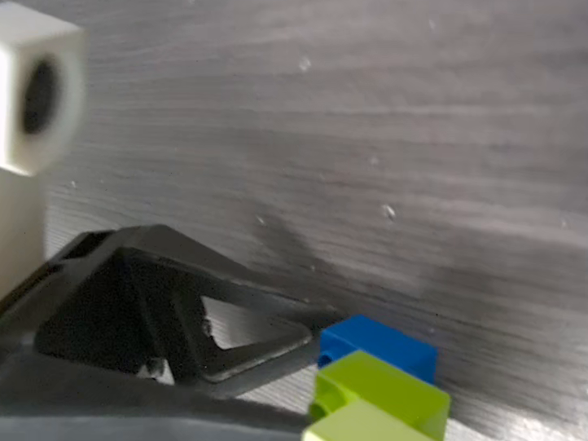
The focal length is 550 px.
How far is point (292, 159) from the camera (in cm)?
18.9
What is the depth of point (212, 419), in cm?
13.5
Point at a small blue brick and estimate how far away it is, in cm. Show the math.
Pixel: (401, 351)
Opposite edges: (320, 339), (437, 355)
Apparent span = sqrt((437 - 320)**2 + (355 - 339)**2) = 118 px
Real span ~ 3.7 cm
Depth = focal length * real span / apparent span = 550 * 3.7 / 118 = 17.2 cm
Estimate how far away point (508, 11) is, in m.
0.129
